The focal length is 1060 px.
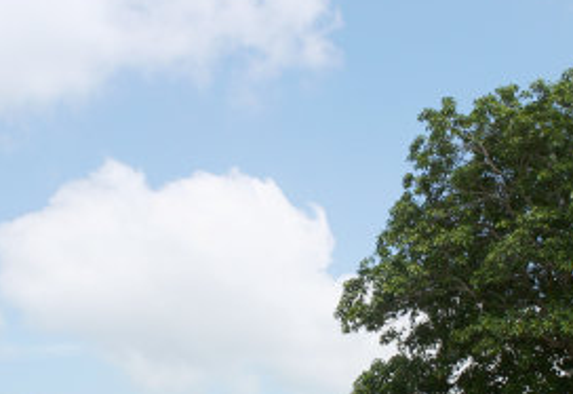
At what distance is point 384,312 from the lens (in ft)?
63.8

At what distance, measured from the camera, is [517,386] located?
19.5m

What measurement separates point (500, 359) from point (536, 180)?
3.48m

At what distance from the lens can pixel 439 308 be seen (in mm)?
19433

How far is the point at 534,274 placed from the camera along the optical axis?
740 inches

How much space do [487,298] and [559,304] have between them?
5.10 ft

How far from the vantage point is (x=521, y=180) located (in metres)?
19.0

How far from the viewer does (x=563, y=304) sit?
58.7 ft

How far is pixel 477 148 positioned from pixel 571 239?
2.87 metres

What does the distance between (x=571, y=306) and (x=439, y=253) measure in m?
2.44

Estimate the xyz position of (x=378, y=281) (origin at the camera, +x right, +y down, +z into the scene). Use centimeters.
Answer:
(166, 153, 1906)

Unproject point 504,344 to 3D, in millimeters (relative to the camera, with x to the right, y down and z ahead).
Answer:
(3844, 2597, 18450)

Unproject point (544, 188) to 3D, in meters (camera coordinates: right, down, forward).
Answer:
(4.59, -0.14, 18.83)

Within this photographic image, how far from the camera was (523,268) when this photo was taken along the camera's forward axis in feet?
60.5

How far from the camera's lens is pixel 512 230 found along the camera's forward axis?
18216mm

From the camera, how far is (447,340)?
1951cm

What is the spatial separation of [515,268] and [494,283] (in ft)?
1.79
